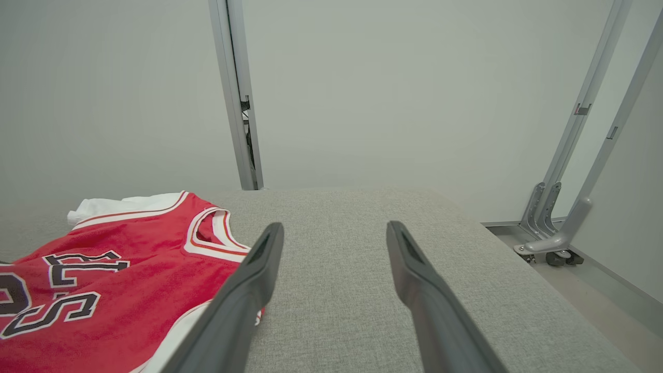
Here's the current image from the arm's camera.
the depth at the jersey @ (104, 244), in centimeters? 28.5 cm.
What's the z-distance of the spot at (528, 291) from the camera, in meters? 0.264 m.
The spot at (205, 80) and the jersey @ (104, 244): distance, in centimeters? 46.9 cm.
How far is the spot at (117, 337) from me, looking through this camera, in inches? 7.3 in.
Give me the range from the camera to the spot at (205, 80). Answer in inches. 24.4 in.
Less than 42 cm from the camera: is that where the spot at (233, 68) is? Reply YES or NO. NO.
